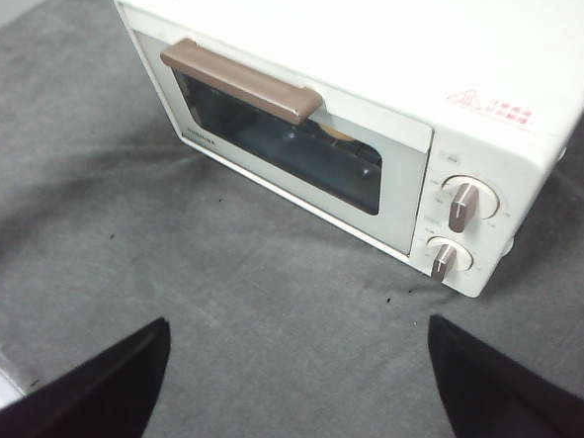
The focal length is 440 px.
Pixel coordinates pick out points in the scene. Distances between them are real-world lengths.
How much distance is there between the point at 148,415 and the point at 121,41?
0.711 m

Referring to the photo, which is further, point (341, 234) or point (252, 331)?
point (341, 234)

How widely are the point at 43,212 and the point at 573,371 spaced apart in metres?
0.557

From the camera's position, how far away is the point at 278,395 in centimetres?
37.8

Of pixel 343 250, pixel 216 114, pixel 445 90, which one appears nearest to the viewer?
pixel 445 90

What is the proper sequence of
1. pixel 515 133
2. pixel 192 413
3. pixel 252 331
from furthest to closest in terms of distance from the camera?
pixel 252 331, pixel 192 413, pixel 515 133

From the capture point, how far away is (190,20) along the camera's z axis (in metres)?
0.343

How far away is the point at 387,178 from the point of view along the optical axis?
0.331m

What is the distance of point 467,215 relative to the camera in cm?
27.8

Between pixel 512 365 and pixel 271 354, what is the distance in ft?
1.068

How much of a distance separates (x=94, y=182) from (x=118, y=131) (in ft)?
0.279

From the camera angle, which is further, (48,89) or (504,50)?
(48,89)

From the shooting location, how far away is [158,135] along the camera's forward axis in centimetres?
57.2

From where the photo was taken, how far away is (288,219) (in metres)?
0.478

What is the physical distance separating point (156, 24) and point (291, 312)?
27.6 centimetres

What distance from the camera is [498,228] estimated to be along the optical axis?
0.955 feet

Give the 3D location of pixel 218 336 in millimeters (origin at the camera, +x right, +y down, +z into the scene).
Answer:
(-68, 109, 413)

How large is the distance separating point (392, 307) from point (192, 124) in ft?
0.938

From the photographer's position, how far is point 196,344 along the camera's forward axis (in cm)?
41.1

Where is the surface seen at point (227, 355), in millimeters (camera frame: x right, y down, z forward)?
(-58, 123, 402)

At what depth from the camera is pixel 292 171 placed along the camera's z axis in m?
0.431

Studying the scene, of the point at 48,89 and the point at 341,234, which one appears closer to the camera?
the point at 341,234

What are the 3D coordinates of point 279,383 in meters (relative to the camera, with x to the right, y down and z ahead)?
(-0.011, 0.142, 0.384)
